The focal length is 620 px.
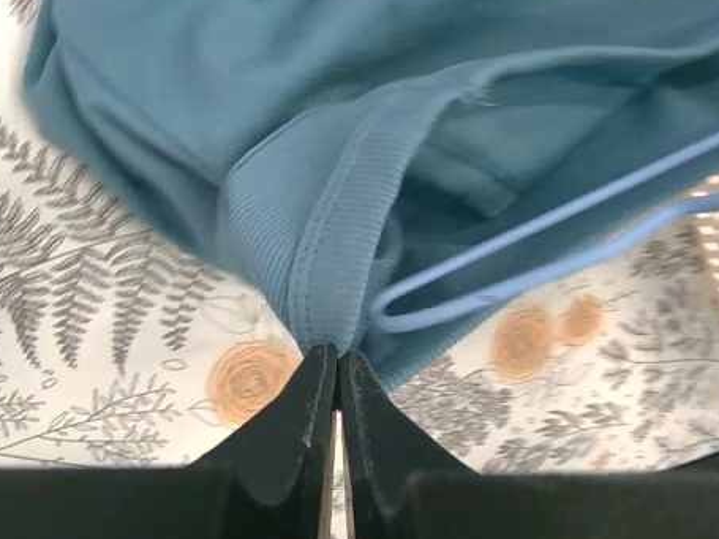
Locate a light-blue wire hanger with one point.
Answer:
(602, 248)

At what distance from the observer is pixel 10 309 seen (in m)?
0.217

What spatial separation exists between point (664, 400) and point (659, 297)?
71 mm

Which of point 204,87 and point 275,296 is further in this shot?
point 204,87

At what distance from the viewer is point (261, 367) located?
0.265 metres

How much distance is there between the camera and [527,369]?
1.098ft

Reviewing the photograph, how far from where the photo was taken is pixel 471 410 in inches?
12.69

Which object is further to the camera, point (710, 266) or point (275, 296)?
point (710, 266)

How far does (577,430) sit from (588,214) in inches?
8.65

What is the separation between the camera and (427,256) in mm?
178

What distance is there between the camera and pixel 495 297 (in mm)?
175

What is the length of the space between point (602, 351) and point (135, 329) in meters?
0.259

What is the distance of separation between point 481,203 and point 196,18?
0.373 feet

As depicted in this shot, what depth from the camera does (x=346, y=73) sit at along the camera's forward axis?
0.717 feet

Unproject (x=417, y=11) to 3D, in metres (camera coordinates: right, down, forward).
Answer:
(0.020, -0.090, 0.220)

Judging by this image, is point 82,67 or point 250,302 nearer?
point 82,67

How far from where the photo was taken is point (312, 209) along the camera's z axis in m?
0.153

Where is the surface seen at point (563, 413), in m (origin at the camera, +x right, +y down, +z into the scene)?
(0.117, 0.082, 0.354)
